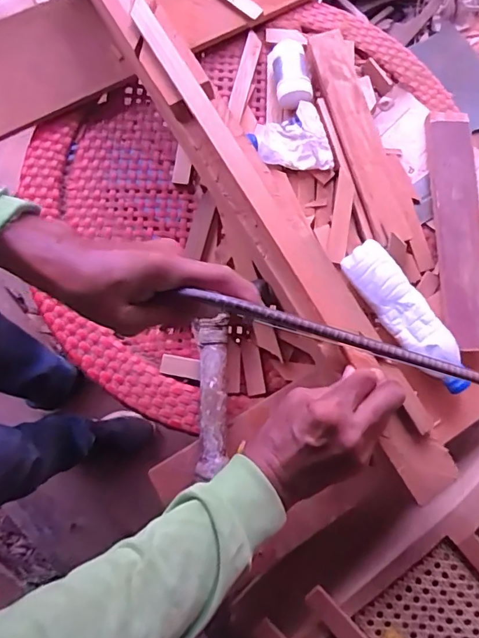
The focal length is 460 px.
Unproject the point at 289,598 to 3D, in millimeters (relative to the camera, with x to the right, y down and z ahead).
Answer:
(63, 317, 590)

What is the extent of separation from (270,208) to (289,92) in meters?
0.206

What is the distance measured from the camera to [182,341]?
587mm

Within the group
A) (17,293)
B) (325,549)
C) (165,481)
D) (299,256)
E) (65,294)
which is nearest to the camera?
(65,294)

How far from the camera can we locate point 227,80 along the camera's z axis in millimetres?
612

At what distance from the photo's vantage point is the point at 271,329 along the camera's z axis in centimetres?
56.4

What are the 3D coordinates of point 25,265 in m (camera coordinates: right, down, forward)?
(-0.160, -0.045, 0.375)

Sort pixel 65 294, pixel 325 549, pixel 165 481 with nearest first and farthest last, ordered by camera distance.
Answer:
pixel 65 294
pixel 165 481
pixel 325 549

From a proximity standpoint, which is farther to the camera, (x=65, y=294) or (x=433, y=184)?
(x=433, y=184)

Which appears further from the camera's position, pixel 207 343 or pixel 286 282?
pixel 207 343

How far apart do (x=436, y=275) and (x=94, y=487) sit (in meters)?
1.098

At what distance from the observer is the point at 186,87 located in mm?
456

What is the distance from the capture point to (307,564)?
24.43 inches

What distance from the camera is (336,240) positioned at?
0.573 metres

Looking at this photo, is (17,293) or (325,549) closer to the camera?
(325,549)

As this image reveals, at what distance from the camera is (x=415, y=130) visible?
591mm

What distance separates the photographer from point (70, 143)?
60.7 cm

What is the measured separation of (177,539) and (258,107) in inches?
20.16

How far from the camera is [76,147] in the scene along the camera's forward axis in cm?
60.8

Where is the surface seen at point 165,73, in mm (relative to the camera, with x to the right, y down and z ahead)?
(-76, -256, 463)

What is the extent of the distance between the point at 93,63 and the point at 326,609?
70.7 cm

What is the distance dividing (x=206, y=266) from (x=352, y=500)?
32.4 cm

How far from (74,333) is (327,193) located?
35.1 centimetres
